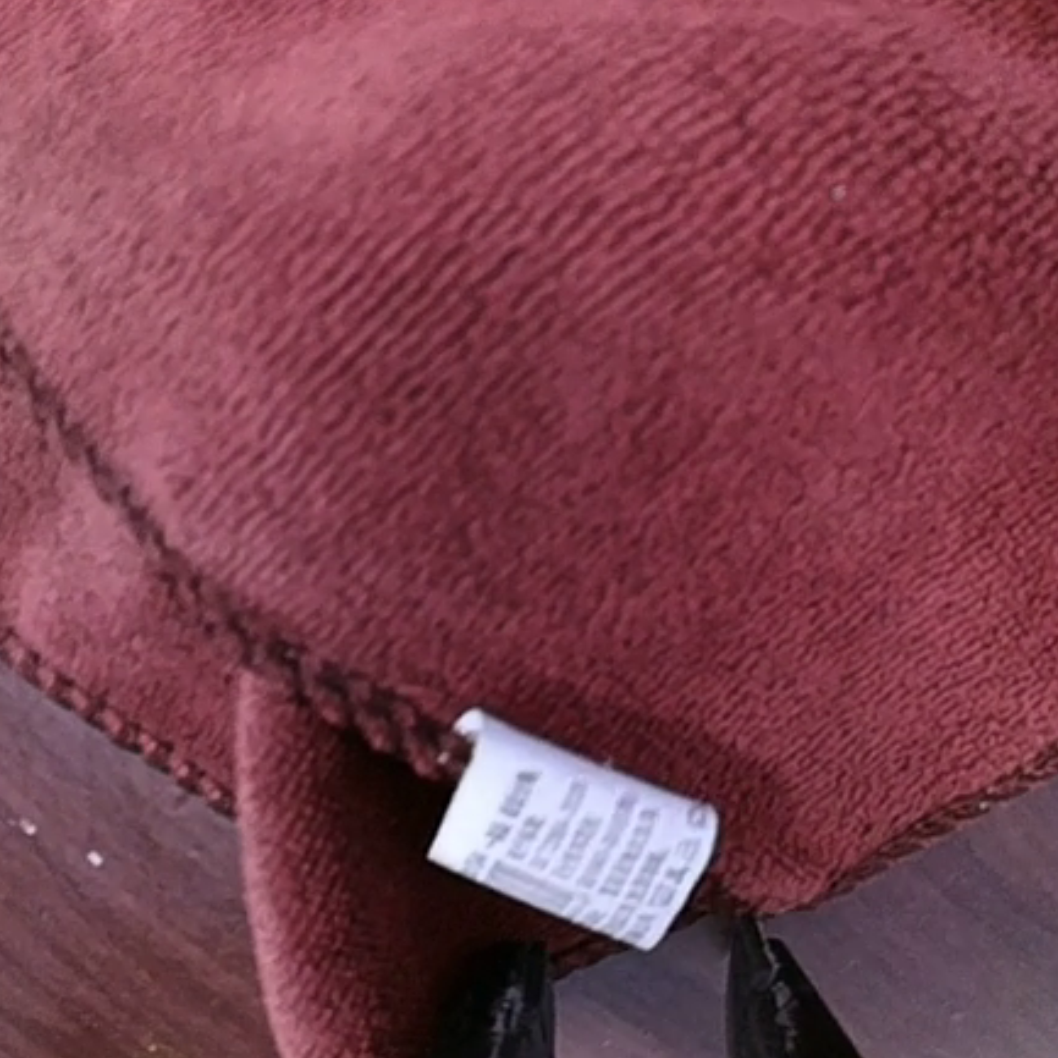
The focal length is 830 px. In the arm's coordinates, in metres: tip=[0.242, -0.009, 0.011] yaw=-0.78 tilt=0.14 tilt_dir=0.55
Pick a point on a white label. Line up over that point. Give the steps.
White label: pixel (555, 831)
Going straight down, the gripper lands at: (641, 946)
Error right in the image ≈ -0.008 m
Error up in the image ≈ 0.033 m
Image right, in the arm's axes = (cos(yaw), sin(yaw)) = (cos(-0.78), sin(-0.78)) = (0.711, -0.703)
Image up, in the arm's axes = (-sin(yaw), cos(yaw)) = (0.703, 0.711)
Move = error right × image right + error up × image up = -0.008 × (0.711, -0.703) + 0.033 × (0.703, 0.711) = (0.018, 0.029) m
Target = tip + move = (0.242, -0.009) + (0.018, 0.029) = (0.260, 0.020) m
Length of the move = √(0.018² + 0.029²) = 0.034 m
Lined up before moving (within 0.02 m)? 0.034 ≥ 0.02, so no
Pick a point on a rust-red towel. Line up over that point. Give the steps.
Rust-red towel: pixel (827, 387)
Going straight down, the gripper lands at: (641, 946)
Error right in the image ≈ 0.017 m
Error up in the image ≈ 0.071 m
Image right, in the arm's axes = (cos(yaw), sin(yaw)) = (cos(-0.78), sin(-0.78)) = (0.711, -0.703)
Image up, in the arm's axes = (-sin(yaw), cos(yaw)) = (0.703, 0.711)
Move = error right × image right + error up × image up = 0.017 × (0.711, -0.703) + 0.071 × (0.703, 0.711) = (0.062, 0.039) m
Target = tip + move = (0.242, -0.009) + (0.062, 0.039) = (0.304, 0.030) m
Length of the move = √(0.062² + 0.039²) = 0.073 m
Lined up before moving (within 0.02 m)? 0.073 ≥ 0.02, so no
